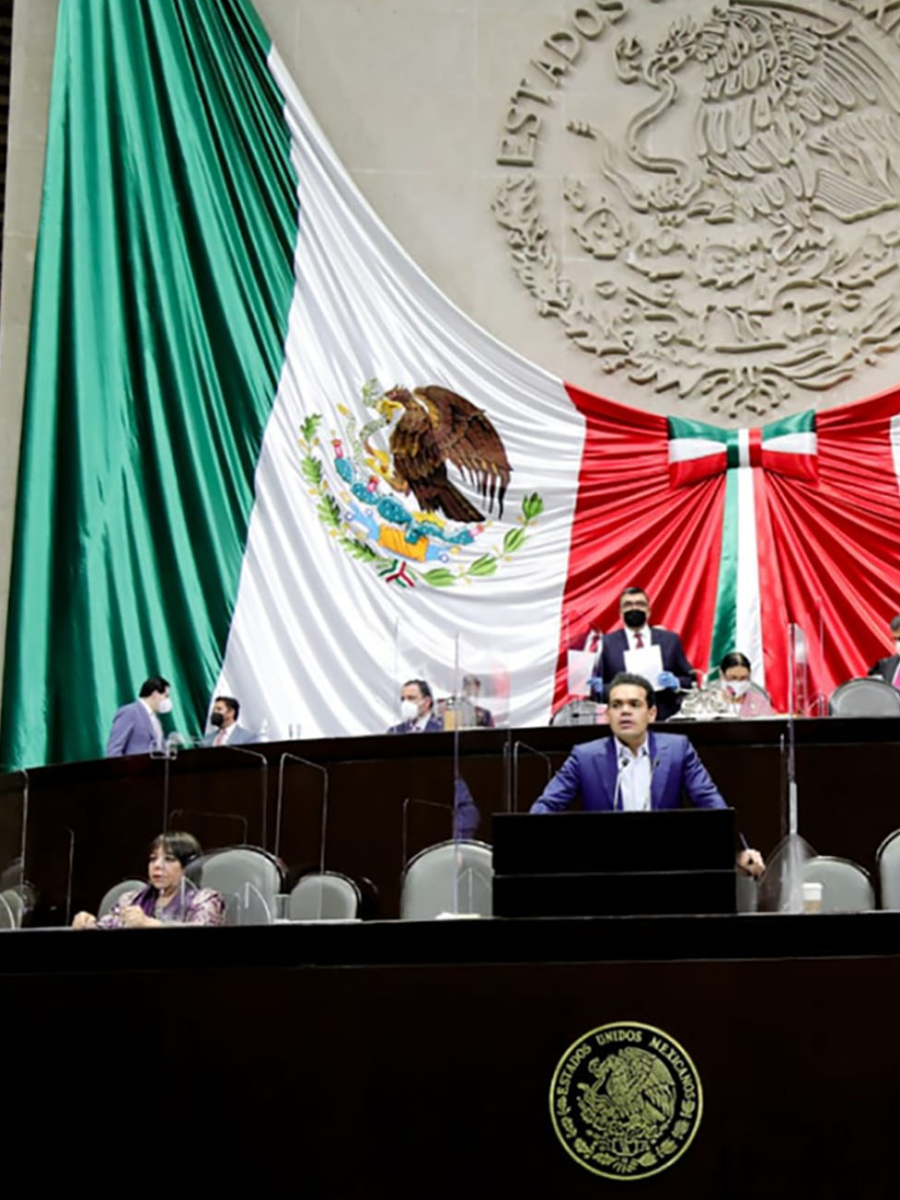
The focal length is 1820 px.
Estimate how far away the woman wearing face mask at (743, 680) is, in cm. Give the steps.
Edges: (728, 652), (765, 717)
True size: about 36.3 cm
Size in pixels = sqrt((765 - 728)^2 + (717 - 652)^2) = 75 px
Distance from the camera = focal length * true size / size in pixels = 1820 * 36.3 / 75 = 880.9 cm
